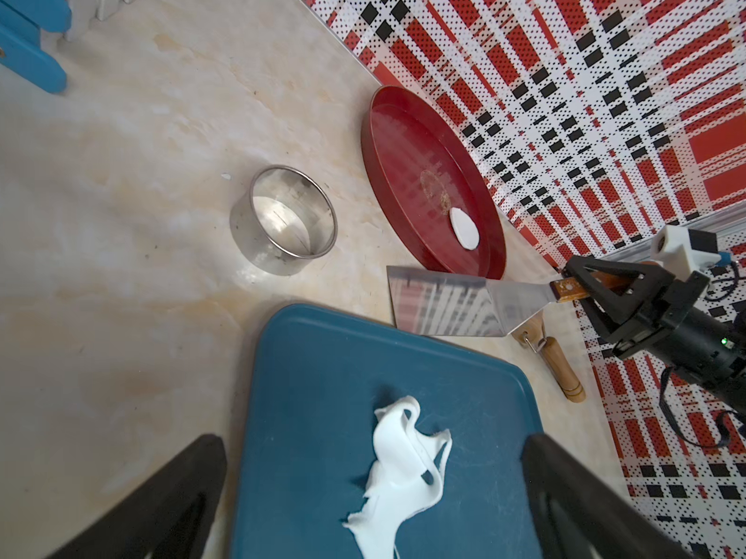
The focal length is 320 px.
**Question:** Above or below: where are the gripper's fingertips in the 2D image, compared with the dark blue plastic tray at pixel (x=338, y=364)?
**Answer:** Below

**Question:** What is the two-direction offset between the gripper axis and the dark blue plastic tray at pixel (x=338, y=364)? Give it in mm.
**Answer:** left: 23; down: 74

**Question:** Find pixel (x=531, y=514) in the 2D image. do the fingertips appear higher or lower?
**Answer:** Higher

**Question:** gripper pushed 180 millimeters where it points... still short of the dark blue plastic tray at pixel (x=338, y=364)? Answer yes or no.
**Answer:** No

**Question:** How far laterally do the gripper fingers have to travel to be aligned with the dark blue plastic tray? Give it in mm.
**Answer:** left: 23

